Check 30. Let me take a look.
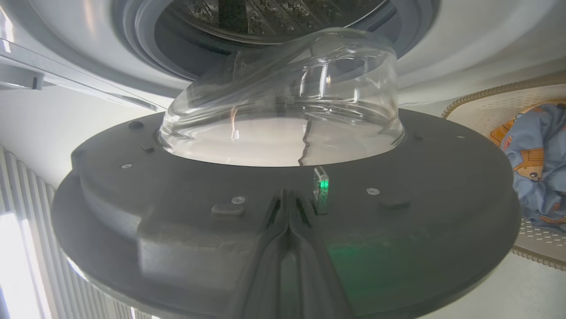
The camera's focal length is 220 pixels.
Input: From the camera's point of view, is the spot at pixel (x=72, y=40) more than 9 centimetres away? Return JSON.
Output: {"value": true}
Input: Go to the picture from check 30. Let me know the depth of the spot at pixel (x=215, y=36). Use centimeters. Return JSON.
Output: {"value_cm": 29.5}
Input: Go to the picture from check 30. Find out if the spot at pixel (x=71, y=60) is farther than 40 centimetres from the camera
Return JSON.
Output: {"value": false}
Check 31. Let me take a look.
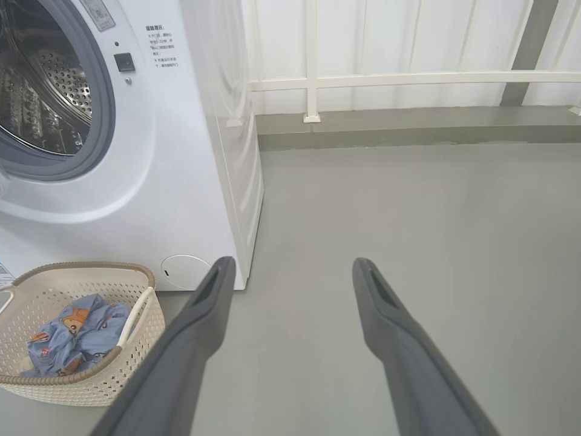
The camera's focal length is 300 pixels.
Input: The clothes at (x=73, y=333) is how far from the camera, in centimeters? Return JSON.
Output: {"value_cm": 46.3}
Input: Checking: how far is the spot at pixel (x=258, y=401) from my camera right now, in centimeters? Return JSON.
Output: {"value_cm": 46.1}
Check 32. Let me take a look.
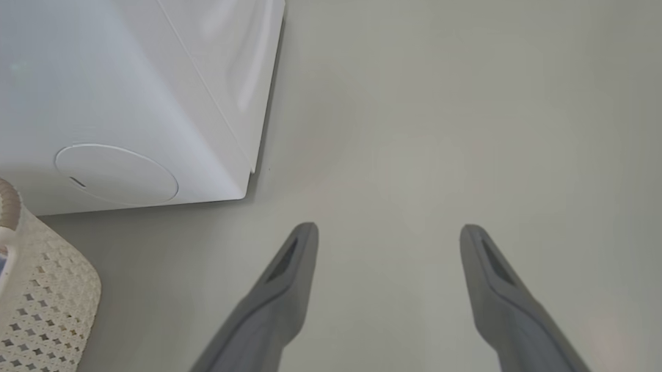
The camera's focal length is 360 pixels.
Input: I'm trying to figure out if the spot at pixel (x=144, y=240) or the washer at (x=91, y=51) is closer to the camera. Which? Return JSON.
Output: {"value": "washer at (x=91, y=51)"}
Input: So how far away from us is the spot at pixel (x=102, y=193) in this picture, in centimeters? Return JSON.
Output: {"value_cm": 41.7}
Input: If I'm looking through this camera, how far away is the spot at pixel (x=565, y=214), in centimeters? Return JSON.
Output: {"value_cm": 35.6}
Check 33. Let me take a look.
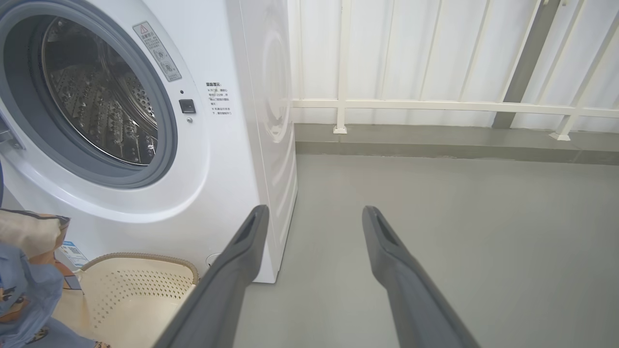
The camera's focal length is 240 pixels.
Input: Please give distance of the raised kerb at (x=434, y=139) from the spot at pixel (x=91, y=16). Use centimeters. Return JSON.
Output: {"value_cm": 120.4}
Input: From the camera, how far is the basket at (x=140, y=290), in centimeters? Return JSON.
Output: {"value_cm": 56.6}
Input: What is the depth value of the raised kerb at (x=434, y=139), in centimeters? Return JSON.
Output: {"value_cm": 111.7}
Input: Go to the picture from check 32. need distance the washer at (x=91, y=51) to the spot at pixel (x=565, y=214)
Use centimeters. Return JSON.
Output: {"value_cm": 43.3}
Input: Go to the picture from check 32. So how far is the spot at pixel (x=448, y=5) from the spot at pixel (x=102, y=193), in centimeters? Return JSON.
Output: {"value_cm": 56.8}
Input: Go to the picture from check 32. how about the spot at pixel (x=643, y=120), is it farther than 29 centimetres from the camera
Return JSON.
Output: {"value": true}
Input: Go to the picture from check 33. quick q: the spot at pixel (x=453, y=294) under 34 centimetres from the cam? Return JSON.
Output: {"value": false}
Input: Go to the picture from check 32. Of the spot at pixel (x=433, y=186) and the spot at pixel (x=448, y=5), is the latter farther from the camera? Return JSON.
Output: {"value": true}
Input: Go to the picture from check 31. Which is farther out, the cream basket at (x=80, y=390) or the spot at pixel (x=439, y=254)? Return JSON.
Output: {"value": "spot at pixel (x=439, y=254)"}
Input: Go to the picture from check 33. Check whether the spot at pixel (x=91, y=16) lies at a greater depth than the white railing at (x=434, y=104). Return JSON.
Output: {"value": false}
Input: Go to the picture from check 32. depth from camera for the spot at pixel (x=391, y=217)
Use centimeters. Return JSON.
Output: {"value_cm": 39.4}
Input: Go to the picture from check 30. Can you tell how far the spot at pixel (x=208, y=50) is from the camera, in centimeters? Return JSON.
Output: {"value_cm": 28.6}
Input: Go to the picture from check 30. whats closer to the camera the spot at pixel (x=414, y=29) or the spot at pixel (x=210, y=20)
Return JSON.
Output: {"value": "spot at pixel (x=414, y=29)"}
